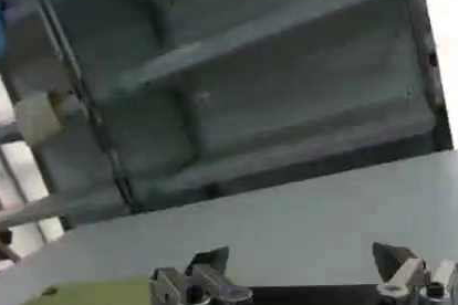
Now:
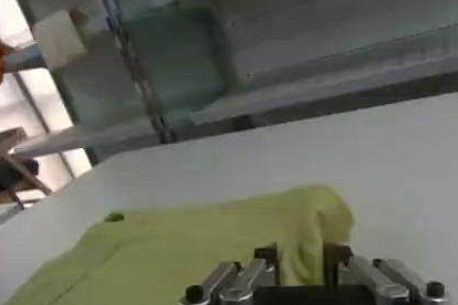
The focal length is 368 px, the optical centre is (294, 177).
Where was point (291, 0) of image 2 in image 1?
[253, 78]
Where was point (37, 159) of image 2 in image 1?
[10, 229]
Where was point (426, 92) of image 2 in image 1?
[379, 156]
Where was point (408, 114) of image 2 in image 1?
[320, 187]
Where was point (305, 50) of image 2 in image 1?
[268, 121]
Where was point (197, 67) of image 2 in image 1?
[167, 140]
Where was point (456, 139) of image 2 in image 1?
[345, 210]
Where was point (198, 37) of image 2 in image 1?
[169, 112]
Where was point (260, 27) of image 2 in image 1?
[226, 101]
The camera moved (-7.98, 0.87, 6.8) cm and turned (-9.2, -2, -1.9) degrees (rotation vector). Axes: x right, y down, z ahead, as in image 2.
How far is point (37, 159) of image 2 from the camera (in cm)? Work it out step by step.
Same point in image 1: (10, 229)
Lens distortion: small
Corrected for the turn = (10, 229) rotated by (9.2, 2, 1.9) degrees = (31, 160)
Disparity in x = 31 − 37 = -6 px, too small to triangulate
Depth by eye ≈ 236.2 cm
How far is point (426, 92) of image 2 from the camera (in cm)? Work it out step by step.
Same point in image 1: (379, 156)
Lens distortion: small
Corrected for the turn = (379, 156) rotated by (9.2, 2, 1.9) degrees = (396, 98)
Disparity in x = 396 − 426 = -30 px
Pixels from centre = 396 − 294 = 102 px
Depth = (focal length × move right − pixels from centre × move ahead) / disparity = (368 × (-7.98) − 102 × 6.8) / (-30) = (-2936.64 − 693.6) / (-30) = -3630.24 / (-30) = 121.0 cm
